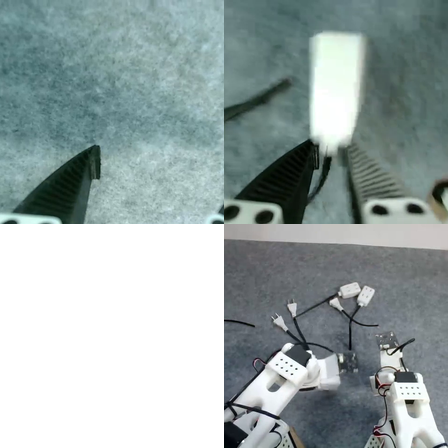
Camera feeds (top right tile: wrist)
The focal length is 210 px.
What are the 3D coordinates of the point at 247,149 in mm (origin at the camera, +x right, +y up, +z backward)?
(-70, -29, -164)

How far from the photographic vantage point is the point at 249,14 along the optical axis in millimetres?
126

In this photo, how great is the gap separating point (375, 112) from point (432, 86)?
4.0 cm

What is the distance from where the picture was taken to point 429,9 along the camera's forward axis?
4.81 inches

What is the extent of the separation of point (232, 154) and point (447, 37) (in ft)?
0.567

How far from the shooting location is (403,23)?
0.126 m

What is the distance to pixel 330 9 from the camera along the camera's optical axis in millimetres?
124

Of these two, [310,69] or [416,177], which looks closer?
[310,69]

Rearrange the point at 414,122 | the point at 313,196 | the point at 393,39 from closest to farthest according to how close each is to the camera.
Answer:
the point at 393,39 → the point at 414,122 → the point at 313,196

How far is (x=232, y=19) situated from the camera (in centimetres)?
12.7

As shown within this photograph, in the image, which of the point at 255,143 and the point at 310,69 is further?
the point at 255,143

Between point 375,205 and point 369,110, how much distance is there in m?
0.080

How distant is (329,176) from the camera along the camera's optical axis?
0.171 metres

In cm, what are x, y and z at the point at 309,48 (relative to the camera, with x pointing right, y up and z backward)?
(-1.7, 4.0, -13.3)

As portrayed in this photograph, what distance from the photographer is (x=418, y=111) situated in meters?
0.147

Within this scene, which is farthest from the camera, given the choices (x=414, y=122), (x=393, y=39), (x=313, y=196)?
(x=313, y=196)

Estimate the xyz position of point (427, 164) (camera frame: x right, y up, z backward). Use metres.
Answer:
(0.069, -0.040, -0.162)

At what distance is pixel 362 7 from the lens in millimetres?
123

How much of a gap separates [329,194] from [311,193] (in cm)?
1.5

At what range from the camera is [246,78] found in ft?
0.466

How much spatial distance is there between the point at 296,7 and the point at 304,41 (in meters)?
0.019
